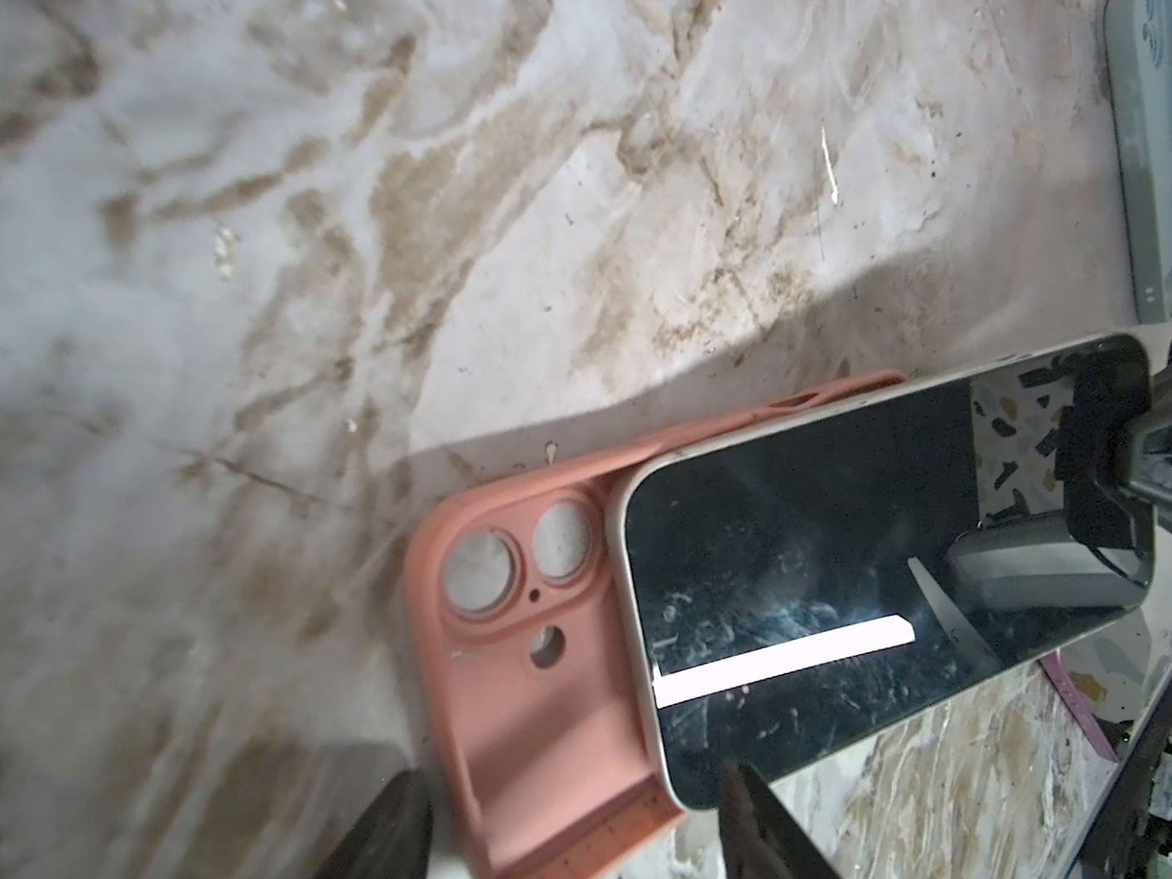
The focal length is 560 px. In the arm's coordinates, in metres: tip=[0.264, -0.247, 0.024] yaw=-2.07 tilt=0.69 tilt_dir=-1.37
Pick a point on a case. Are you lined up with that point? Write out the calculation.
Case: pixel (528, 739)
Going straight down, the gripper lands at: (526, 770)
Error right in the image ≈ 0.000 m
Error up in the image ≈ 0.006 m
Image right, in the arm's axes = (cos(yaw), sin(yaw)) = (cos(-2.07), sin(-2.07)) = (-0.479, -0.878)
Image up, in the arm's axes = (-sin(yaw), cos(yaw)) = (0.878, -0.479)
Move = error right × image right + error up × image up = 0.000 × (-0.479, -0.878) + 0.006 × (0.878, -0.479) = (0.005, -0.003) m
Target = tip + move = (0.264, -0.247) + (0.005, -0.003) = (0.269, -0.250) m
Distance to move = √(0.005² + (-0.003)²) = 0.006 m
Lined up (within 0.02 m)? 0.006 < 0.02, so yes
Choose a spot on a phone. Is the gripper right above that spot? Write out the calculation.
Phone: pixel (864, 583)
Going straight down, the gripper lands at: (526, 770)
Error right in the image ≈ 0.076 m
Error up in the image ≈ 0.029 m
Image right, in the arm's axes = (cos(yaw), sin(yaw)) = (cos(-2.07), sin(-2.07)) = (-0.479, -0.878)
Image up, in the arm's axes = (-sin(yaw), cos(yaw)) = (0.878, -0.479)
Move = error right × image right + error up × image up = 0.076 × (-0.479, -0.878) + 0.029 × (0.878, -0.479) = (-0.011, -0.081) m
Target = tip + move = (0.264, -0.247) + (-0.011, -0.081) = (0.253, -0.328) m
Distance to move = √((-0.011)² + (-0.081)²) = 0.082 m
Lined up (within 0.02 m)? 0.082 ≥ 0.02, so no
